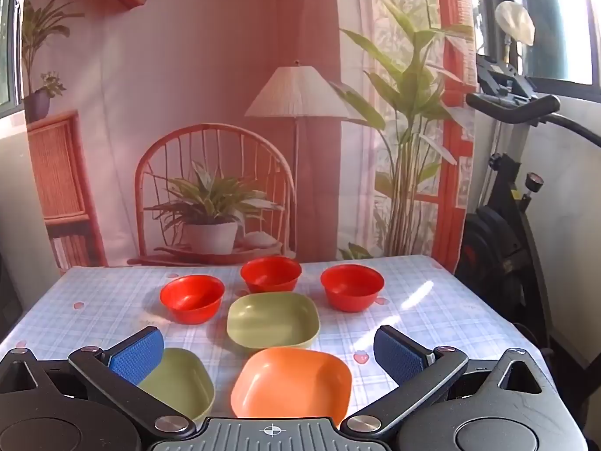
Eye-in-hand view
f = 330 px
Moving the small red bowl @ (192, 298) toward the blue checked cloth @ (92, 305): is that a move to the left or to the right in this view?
left
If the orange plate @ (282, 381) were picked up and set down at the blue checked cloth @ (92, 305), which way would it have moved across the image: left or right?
left
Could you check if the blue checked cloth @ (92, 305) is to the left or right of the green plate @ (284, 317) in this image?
left
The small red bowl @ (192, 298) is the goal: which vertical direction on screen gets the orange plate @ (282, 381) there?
up
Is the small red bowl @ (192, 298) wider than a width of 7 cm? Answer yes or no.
yes
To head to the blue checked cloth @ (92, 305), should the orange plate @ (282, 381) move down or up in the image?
up
